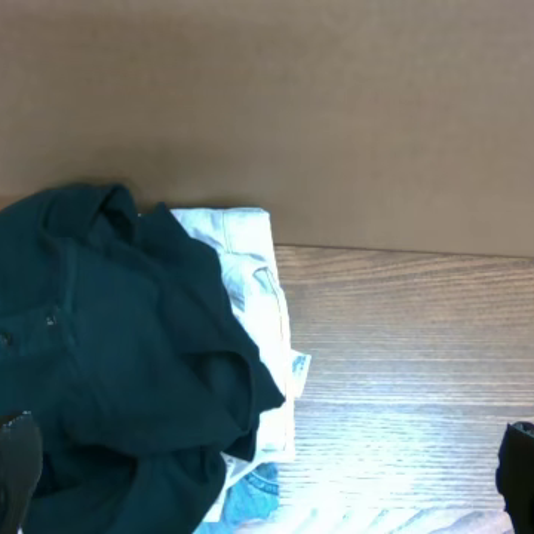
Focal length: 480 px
Does the black fabric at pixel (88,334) lie on the left-hand or right-hand side of the gripper?

Left

Along the gripper's pointing direction, would the black fabric lie beyond a 3.8 inches advance?

Yep

Please find the distance between the white garment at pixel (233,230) and the gripper's fingertips.

12.5 inches

